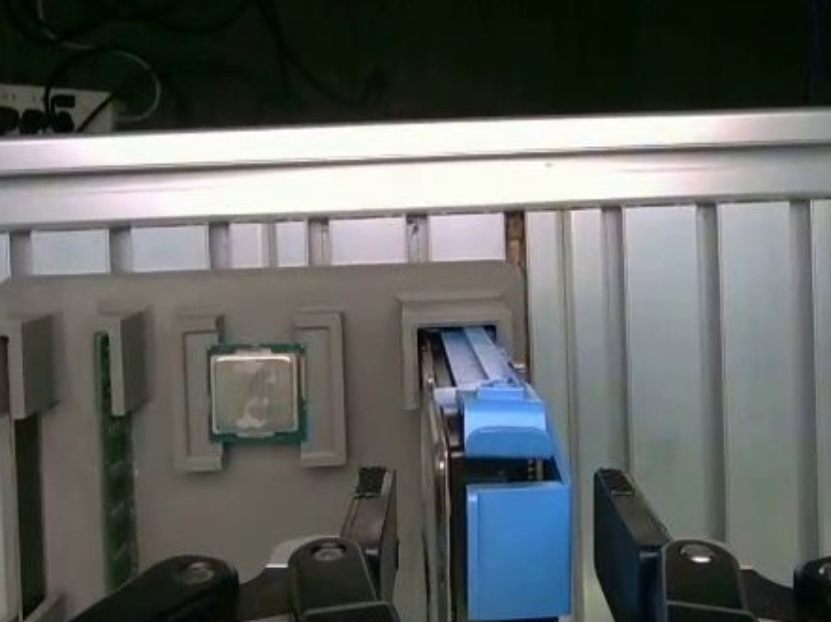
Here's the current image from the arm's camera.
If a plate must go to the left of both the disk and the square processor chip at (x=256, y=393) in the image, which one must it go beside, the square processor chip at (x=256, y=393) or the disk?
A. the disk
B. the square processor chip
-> B. the square processor chip
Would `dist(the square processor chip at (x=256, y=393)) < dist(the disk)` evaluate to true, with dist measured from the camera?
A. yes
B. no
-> B. no
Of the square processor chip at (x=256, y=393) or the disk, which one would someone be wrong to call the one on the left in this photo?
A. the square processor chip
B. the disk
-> B. the disk
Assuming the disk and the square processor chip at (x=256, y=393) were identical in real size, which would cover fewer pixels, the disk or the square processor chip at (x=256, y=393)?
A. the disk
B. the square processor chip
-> B. the square processor chip
